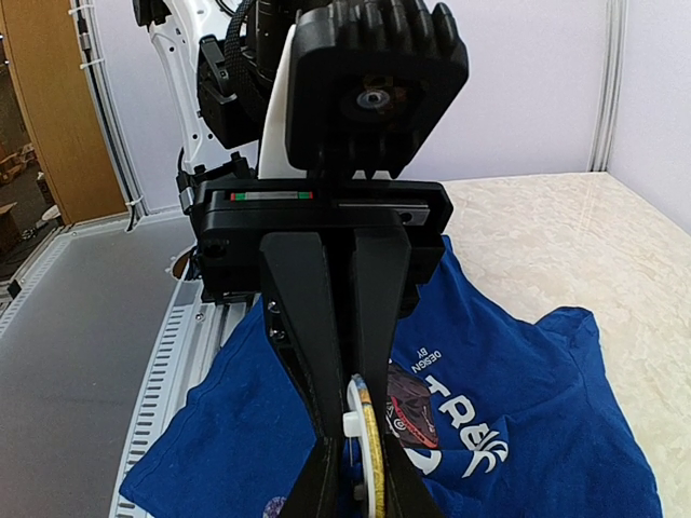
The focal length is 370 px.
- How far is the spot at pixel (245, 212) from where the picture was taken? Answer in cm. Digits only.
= 11.7
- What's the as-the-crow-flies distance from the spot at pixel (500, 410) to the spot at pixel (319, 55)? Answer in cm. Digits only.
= 31.2
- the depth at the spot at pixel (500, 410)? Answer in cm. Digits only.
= 28.2
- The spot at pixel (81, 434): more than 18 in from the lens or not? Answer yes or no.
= No.
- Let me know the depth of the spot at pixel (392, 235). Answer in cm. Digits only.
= 12.1
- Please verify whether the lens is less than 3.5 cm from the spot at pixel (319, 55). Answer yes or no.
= No.
